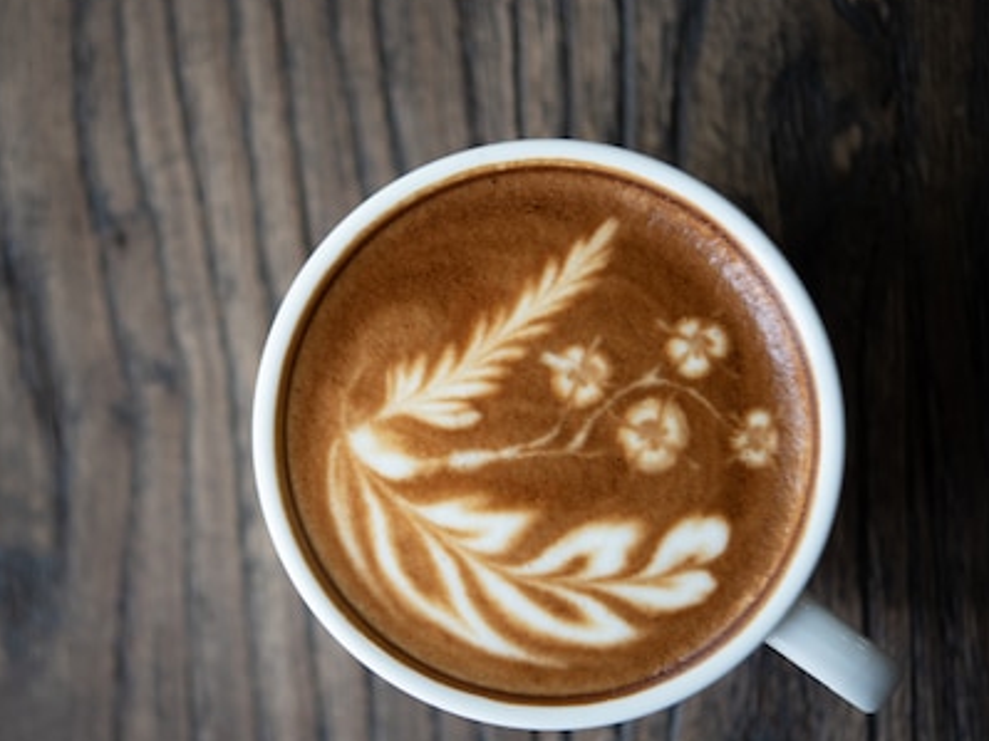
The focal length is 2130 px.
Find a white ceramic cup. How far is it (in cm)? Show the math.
Location: (744, 640)
Opposite edges: (298, 278), (893, 675)
Size in the image = sqrt((893 - 298)^2 + (675 - 278)^2) = 715 px
True size: about 12.2 cm
Distance from the camera = focal length * true size / size in the image = 2130 * 12.2 / 715 = 36.3 cm
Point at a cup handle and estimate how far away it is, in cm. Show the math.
Location: (836, 655)
Opposite edges: (784, 618), (888, 695)
Size in the image = sqrt((888 - 784)^2 + (695 - 618)^2) = 129 px
True size: about 2.2 cm
Distance from the camera = focal length * true size / size in the image = 2130 * 2.2 / 129 = 36.3 cm
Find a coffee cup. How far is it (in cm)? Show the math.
Location: (556, 442)
Opposite edges: (308, 258), (888, 690)
Size in the image = sqrt((888 - 308)^2 + (690 - 258)^2) = 723 px
True size: about 12.5 cm
Distance from the camera = focal length * true size / size in the image = 2130 * 12.5 / 723 = 36.8 cm
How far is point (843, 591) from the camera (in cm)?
40.1
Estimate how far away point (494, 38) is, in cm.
40.4
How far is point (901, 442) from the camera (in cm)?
40.3
